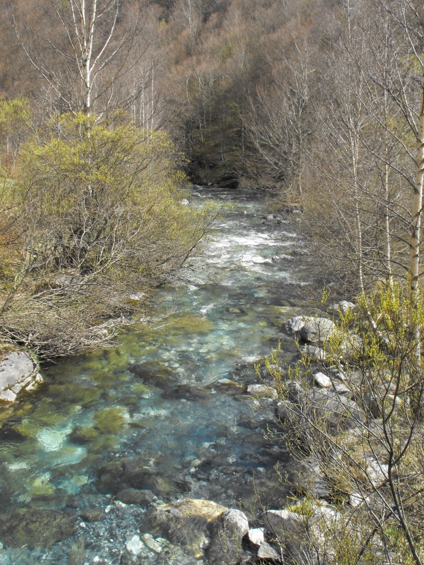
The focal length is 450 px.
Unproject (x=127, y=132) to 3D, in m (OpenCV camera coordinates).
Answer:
(-1.87, -3.32, 10.07)

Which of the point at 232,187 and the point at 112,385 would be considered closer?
the point at 112,385

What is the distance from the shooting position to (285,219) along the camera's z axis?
20.1 metres

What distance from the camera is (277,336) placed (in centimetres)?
923

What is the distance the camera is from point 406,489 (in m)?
3.84

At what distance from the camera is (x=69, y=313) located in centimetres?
769

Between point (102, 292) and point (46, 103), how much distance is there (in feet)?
23.3

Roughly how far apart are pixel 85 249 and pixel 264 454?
6.09 meters

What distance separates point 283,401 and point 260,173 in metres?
24.3

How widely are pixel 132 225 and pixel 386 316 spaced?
7.50 m

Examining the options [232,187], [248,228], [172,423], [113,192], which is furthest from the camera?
[232,187]

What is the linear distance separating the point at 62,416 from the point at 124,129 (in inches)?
246

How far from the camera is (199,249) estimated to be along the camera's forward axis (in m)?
12.1

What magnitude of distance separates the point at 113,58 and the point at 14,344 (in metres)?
8.39

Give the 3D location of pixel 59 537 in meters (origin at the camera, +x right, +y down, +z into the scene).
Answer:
(-1.54, 2.57, 4.61)

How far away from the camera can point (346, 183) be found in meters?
10.8

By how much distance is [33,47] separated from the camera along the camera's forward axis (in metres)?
10.5

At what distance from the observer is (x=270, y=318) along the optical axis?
10.1 meters

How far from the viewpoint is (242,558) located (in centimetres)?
415

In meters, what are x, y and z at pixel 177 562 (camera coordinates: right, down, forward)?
(-0.32, 2.64, 4.29)

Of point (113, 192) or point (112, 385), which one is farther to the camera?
point (113, 192)

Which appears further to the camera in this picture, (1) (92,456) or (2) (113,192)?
(2) (113,192)

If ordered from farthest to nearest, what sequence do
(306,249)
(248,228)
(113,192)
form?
(248,228) → (306,249) → (113,192)
